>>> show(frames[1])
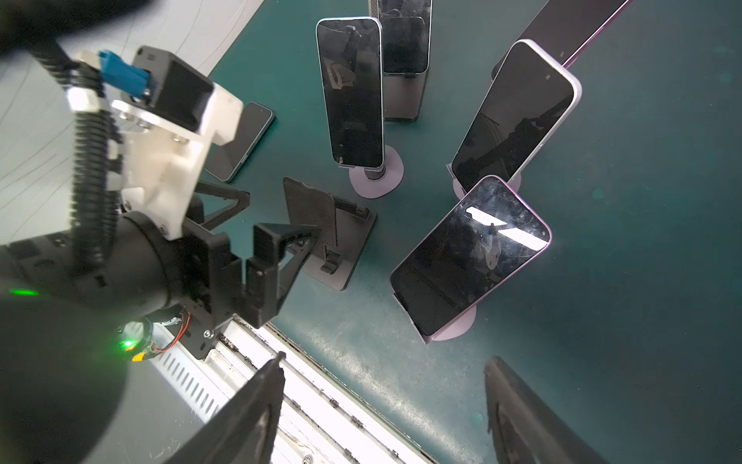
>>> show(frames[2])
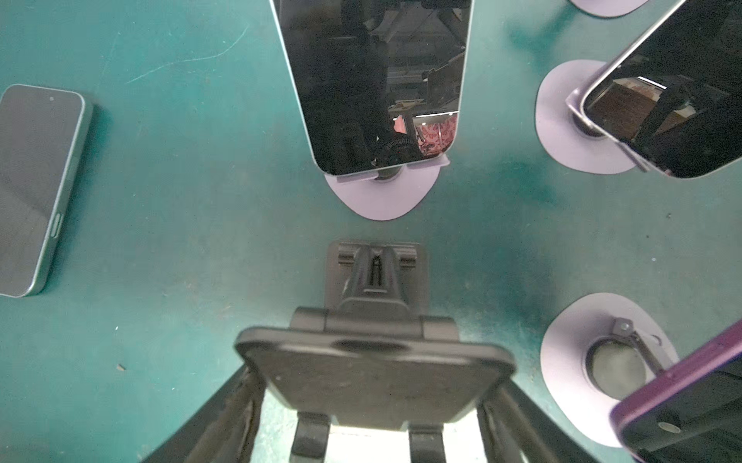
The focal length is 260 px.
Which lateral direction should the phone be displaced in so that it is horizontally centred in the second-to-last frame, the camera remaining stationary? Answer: left
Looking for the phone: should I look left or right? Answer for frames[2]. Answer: right
